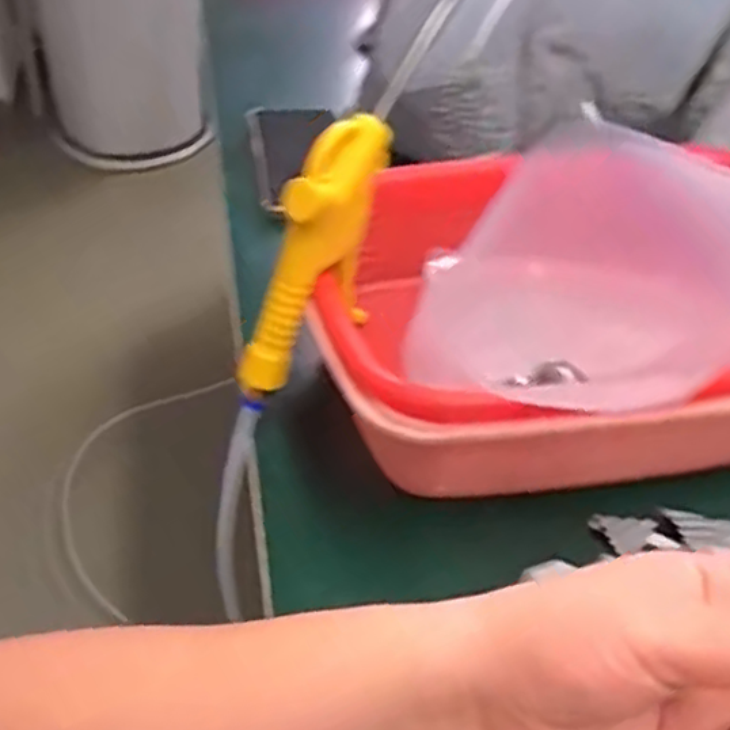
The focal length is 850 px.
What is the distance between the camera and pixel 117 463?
1.327m

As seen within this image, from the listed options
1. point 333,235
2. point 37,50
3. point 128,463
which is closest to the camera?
point 333,235

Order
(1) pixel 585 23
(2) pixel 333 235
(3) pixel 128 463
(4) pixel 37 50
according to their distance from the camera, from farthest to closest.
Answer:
(4) pixel 37 50, (3) pixel 128 463, (1) pixel 585 23, (2) pixel 333 235

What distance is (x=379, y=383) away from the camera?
1.225 feet

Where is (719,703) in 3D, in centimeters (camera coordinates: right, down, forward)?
(10.3, 9.9, 24.7)

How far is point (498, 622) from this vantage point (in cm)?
24.6

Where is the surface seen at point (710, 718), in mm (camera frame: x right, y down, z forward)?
(101, 104, 247)

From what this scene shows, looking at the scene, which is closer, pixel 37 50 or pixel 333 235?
pixel 333 235

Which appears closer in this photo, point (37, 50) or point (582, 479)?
point (582, 479)

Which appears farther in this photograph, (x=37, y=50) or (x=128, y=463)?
(x=37, y=50)

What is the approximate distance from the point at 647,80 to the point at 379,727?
0.587 meters

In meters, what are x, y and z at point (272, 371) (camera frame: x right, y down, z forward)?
(-0.048, 0.004, 0.429)

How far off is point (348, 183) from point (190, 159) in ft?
6.471

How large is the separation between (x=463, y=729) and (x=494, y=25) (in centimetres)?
53.8

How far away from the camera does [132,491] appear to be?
1.314 metres

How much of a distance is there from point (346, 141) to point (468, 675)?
0.249 meters

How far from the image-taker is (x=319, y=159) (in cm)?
39.1

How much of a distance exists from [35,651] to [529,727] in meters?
0.177

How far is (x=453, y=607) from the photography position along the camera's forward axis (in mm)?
258

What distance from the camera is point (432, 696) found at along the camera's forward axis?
0.795 feet

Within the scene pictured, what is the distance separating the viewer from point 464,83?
0.647 metres

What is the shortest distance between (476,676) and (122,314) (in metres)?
1.470

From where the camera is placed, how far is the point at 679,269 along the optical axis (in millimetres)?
491
